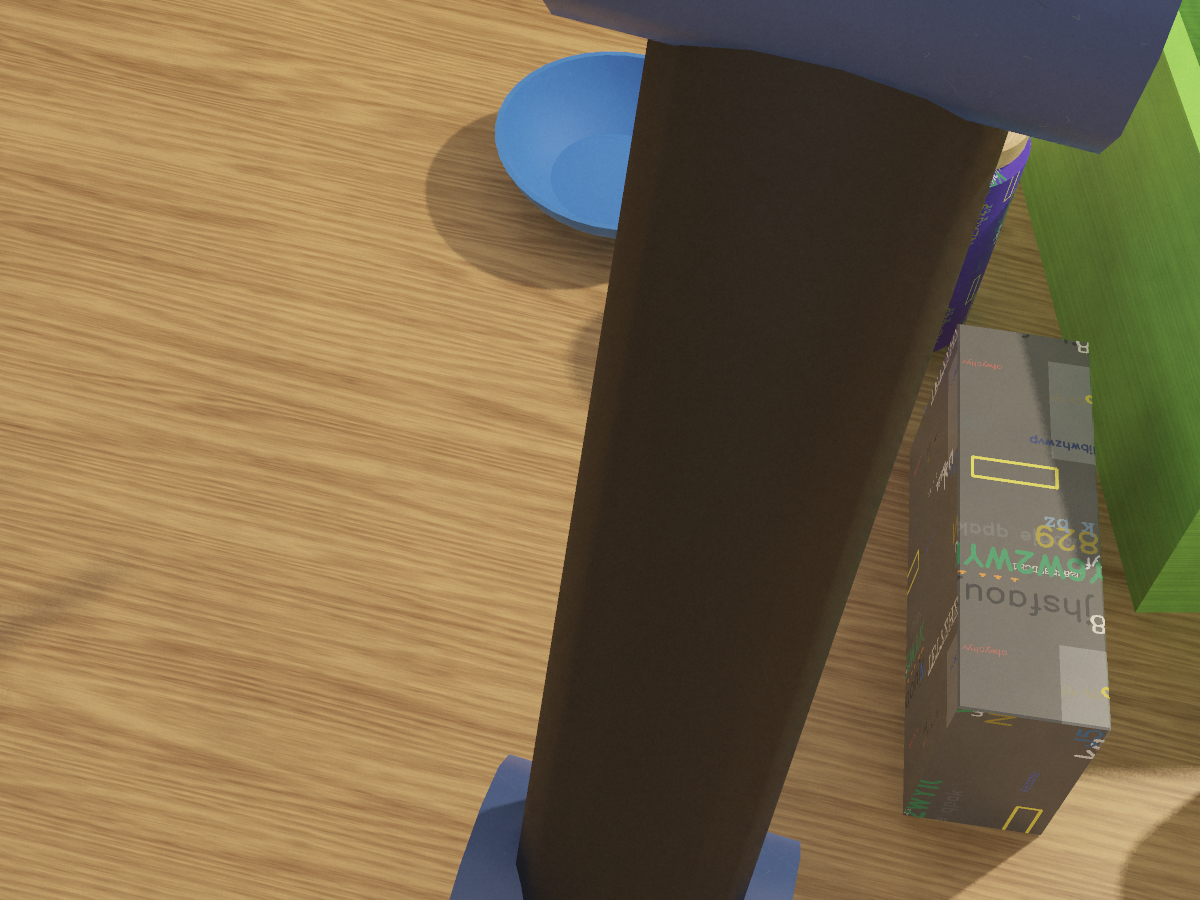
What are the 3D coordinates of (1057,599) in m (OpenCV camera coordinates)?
(0.179, 0.058, 0.692)

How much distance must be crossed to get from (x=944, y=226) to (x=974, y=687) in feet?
1.230

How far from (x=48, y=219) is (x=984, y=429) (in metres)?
0.477

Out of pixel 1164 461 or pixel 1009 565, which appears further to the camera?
pixel 1164 461

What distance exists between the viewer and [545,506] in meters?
0.814

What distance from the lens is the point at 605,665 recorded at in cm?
42.1

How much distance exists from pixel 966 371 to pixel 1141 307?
0.102m

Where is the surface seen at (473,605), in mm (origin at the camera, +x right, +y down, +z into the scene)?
(-56, 68, 780)

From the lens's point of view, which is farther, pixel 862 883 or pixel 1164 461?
pixel 1164 461

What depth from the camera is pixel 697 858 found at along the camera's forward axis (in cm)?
46.6

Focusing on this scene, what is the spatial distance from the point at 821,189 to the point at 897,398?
0.065 meters

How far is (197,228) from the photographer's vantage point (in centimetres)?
89.8

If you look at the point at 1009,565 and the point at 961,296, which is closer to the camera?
the point at 1009,565

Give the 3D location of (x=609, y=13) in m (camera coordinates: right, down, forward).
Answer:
(0.002, -0.073, 0.296)

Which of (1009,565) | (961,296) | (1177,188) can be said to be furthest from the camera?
(961,296)

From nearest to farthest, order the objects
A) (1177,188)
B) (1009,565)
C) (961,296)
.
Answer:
1. (1009,565)
2. (1177,188)
3. (961,296)

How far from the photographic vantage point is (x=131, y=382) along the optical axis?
2.746ft

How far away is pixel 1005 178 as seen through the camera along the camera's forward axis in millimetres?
789

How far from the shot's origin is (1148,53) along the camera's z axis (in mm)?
263

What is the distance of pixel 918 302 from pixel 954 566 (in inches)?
15.13

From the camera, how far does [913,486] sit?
826 millimetres

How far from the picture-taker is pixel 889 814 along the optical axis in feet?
2.416

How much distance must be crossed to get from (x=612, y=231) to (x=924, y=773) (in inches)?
12.47
